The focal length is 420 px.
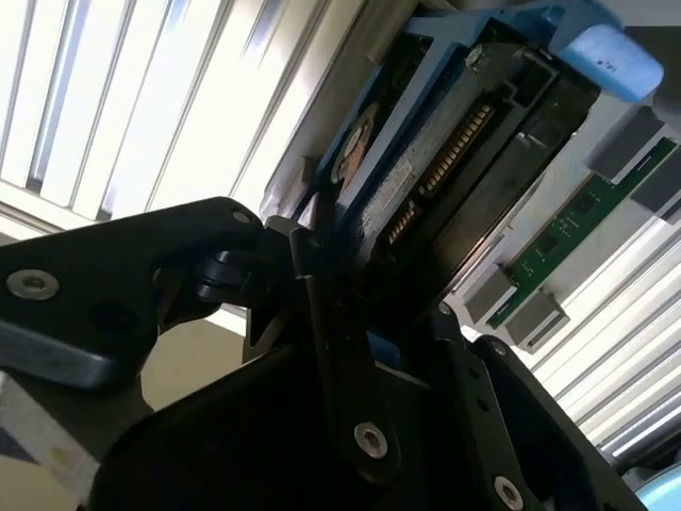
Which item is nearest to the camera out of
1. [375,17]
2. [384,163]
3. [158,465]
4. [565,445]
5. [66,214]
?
[158,465]

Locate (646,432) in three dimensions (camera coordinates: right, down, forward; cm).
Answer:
(26.6, 15.5, 36.0)

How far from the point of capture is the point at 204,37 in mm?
206

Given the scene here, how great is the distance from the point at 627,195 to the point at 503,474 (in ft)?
0.642

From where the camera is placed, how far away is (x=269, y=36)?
20.6cm

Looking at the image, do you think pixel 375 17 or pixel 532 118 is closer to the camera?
pixel 532 118

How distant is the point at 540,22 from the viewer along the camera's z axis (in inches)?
3.91

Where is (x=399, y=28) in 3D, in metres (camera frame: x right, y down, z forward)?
(0.028, -0.103, 0.191)

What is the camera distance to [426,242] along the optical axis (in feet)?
0.364

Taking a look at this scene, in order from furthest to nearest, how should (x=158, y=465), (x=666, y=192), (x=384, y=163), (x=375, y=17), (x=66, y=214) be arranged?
1. (x=66, y=214)
2. (x=666, y=192)
3. (x=375, y=17)
4. (x=384, y=163)
5. (x=158, y=465)

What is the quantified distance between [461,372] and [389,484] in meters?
0.039

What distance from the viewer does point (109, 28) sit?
20.4 cm

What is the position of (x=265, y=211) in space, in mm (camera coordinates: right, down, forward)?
(-41, -23, 237)

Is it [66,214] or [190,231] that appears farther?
[66,214]

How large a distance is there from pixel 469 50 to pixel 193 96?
0.158m

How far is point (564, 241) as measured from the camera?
0.236 meters

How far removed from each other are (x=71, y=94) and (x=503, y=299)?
26.6 centimetres

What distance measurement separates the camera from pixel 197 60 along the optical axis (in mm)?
212

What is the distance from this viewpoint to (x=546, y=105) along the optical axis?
9.4 centimetres

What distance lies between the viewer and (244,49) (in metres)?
0.209

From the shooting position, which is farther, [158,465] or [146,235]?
[146,235]

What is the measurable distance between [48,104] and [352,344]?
0.231 metres
